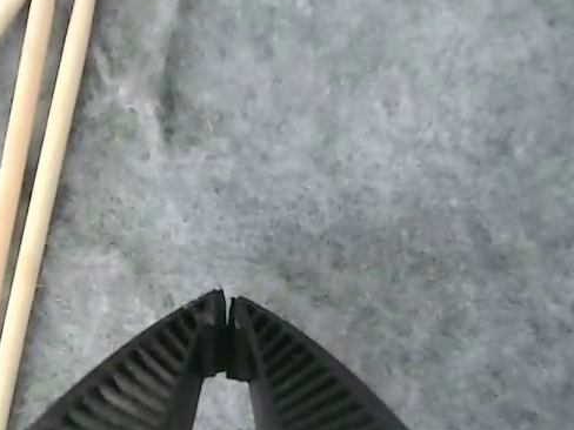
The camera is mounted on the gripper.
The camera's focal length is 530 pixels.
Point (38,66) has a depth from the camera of 14.1 cm.
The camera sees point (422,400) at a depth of 12.8 cm.
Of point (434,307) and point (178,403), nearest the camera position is point (178,403).
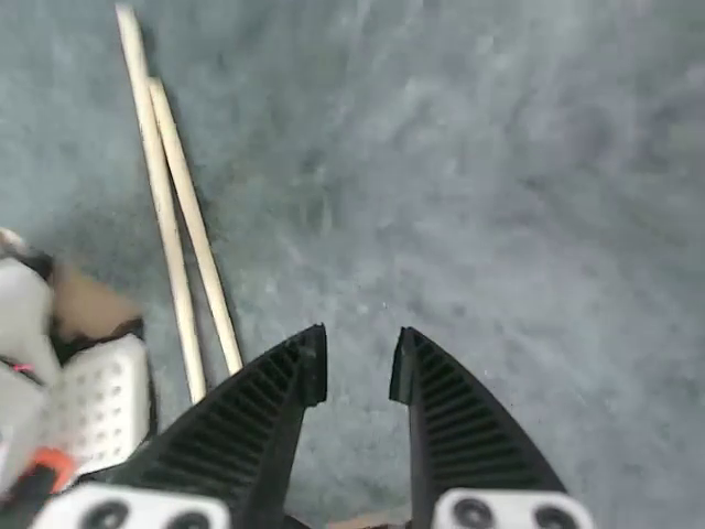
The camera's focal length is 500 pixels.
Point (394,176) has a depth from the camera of 18.6 cm.
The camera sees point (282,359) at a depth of 11.4 cm.
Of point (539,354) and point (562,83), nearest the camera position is point (562,83).
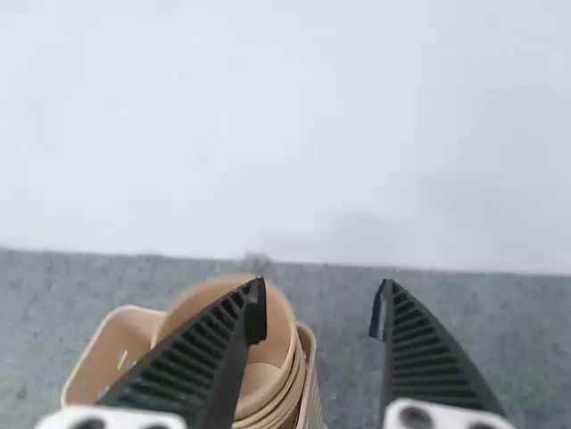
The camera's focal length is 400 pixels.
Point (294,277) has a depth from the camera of 47.2 cm.
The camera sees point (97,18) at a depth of 32.3 cm.
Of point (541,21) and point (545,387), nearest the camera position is point (541,21).
